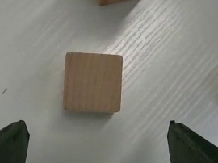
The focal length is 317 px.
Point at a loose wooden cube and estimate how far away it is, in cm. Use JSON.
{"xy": [93, 82], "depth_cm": 16.3}
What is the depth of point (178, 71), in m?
0.20
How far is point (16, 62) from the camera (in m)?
0.19
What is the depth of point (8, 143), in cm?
12.6
